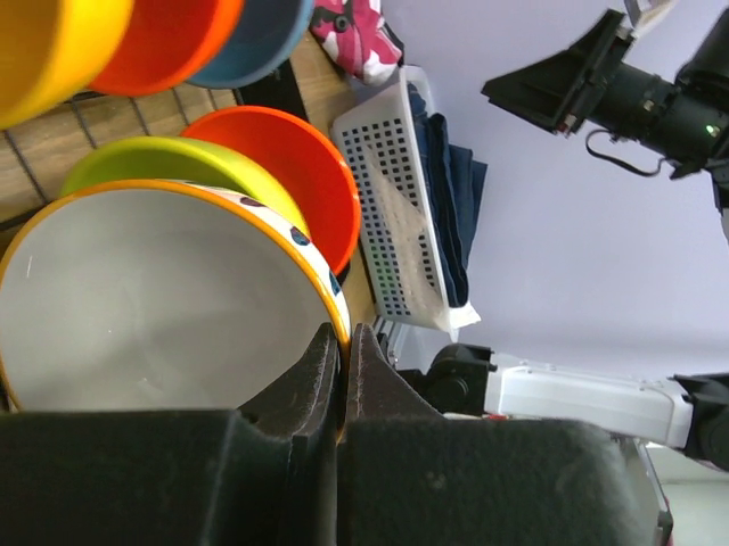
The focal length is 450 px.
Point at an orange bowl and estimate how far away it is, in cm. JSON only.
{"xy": [279, 141], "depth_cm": 23.9}
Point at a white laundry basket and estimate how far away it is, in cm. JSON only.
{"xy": [373, 135], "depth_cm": 51.0}
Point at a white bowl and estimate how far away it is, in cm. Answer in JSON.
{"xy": [168, 295], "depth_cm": 15.5}
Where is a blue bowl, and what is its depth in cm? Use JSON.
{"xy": [271, 25], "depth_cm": 23.9}
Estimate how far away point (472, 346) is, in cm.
54.0
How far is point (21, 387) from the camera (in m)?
0.14
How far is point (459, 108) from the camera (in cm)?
69.1
